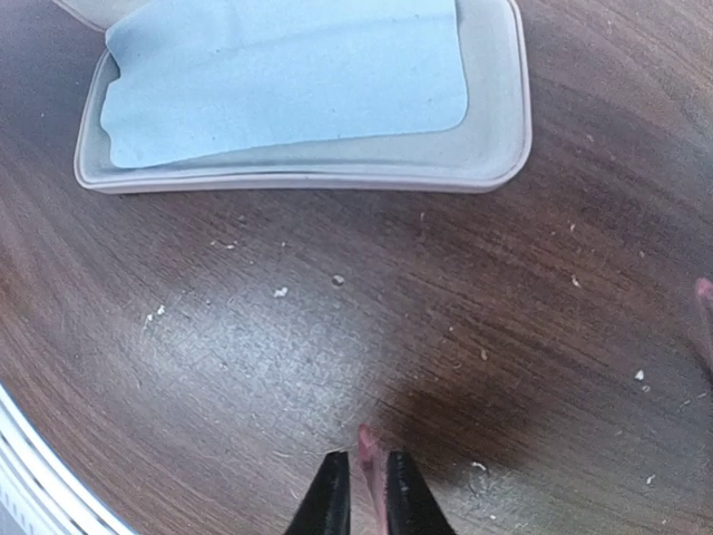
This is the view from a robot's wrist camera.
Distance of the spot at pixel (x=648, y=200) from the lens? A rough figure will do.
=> 10 cm
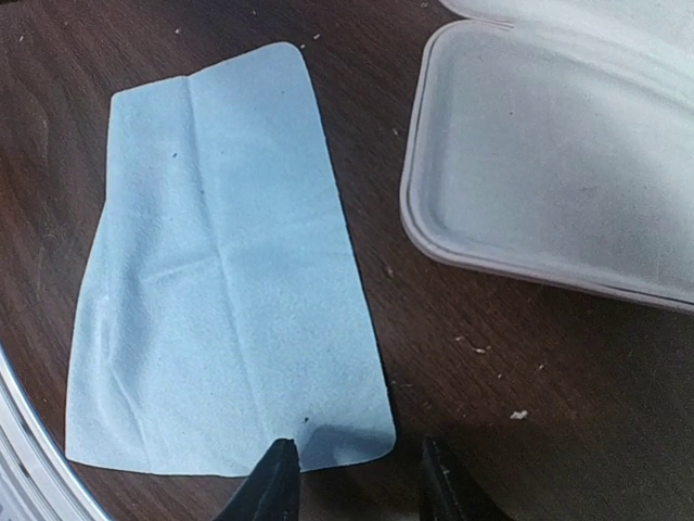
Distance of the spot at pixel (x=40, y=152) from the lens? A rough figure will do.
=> 12 cm
